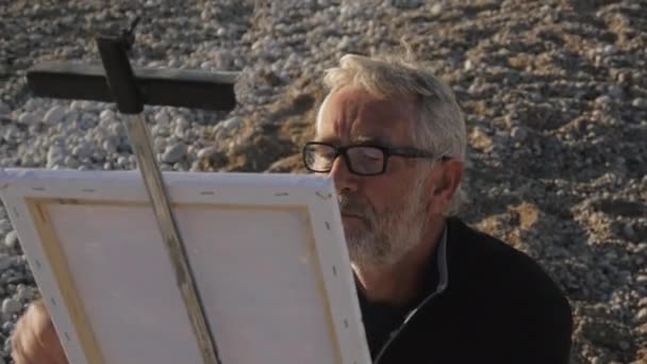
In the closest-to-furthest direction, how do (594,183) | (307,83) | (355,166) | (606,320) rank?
(355,166)
(606,320)
(594,183)
(307,83)

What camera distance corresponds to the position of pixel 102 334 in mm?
1824

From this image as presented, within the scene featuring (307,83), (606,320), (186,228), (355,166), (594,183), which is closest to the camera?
(186,228)

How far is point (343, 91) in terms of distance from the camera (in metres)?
2.60

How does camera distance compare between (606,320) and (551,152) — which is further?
(551,152)

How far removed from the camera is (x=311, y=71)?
6.01 metres

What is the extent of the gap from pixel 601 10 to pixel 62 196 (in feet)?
16.5

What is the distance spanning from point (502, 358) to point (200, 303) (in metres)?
0.95

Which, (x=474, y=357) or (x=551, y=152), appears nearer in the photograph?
(x=474, y=357)

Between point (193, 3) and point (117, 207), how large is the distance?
547 centimetres

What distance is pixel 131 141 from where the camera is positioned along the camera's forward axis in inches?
59.6

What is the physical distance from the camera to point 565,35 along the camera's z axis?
6.01 metres

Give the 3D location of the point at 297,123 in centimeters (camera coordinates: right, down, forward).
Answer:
(-12, -28, 552)

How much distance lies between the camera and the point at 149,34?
662 cm

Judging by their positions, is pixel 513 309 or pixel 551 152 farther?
pixel 551 152

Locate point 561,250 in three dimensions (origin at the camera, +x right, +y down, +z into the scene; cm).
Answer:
(92, 27, 451)

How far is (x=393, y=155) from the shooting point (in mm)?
2479

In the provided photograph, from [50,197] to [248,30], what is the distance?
5065 mm

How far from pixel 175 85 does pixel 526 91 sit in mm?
4219

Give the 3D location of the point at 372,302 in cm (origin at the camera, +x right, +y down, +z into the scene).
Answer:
(11, 28, 265)

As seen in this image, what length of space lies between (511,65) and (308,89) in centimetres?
102

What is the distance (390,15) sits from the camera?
21.5 feet

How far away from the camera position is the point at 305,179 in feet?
4.97
